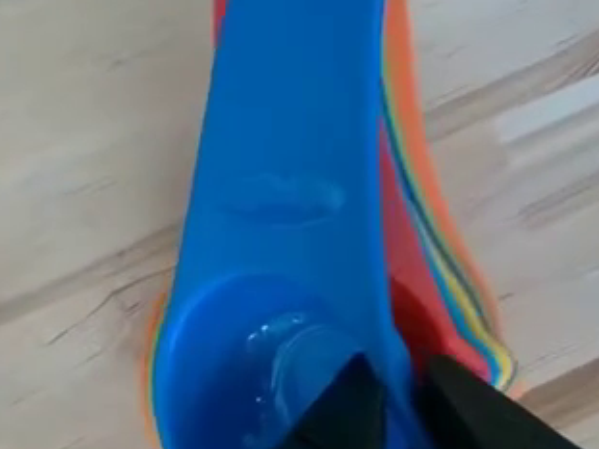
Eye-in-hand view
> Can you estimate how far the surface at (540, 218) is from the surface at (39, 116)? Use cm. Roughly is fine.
around 16 cm
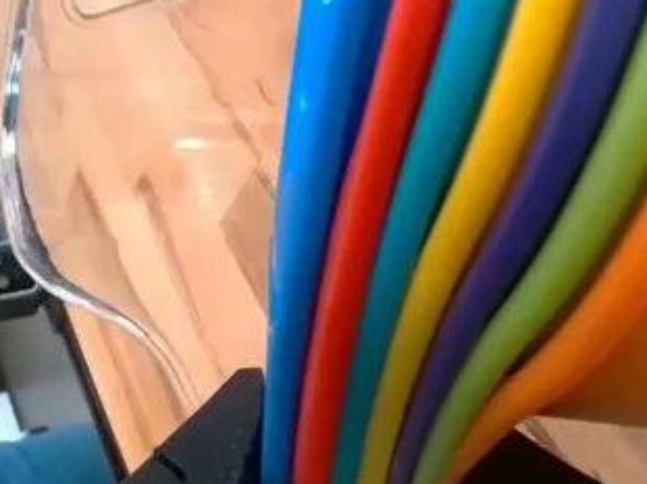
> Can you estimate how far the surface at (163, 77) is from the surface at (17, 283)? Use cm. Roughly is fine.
around 21 cm
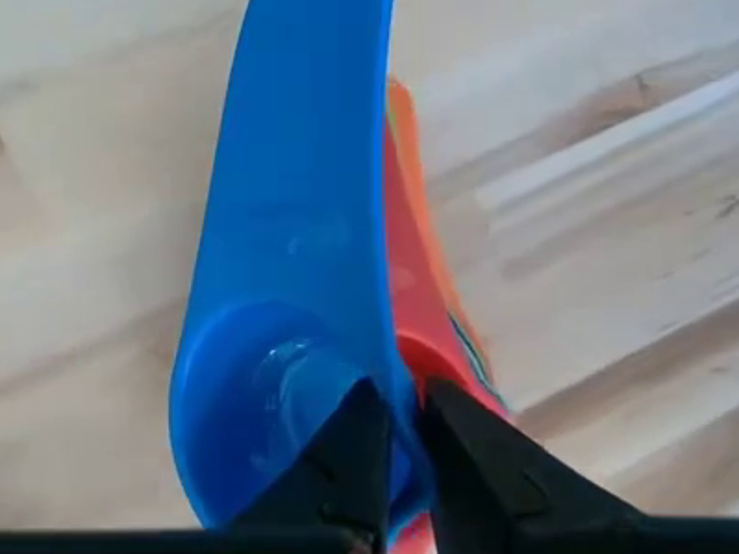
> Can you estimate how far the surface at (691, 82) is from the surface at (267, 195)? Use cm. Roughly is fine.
around 22 cm
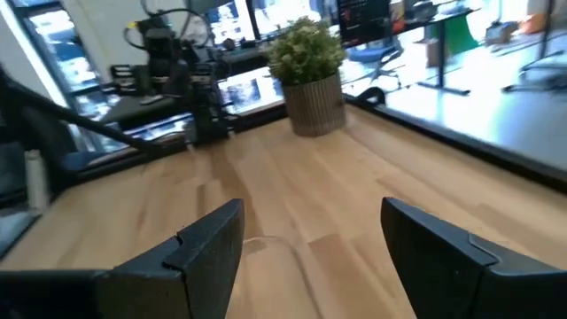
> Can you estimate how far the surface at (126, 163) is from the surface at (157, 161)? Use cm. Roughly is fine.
around 8 cm
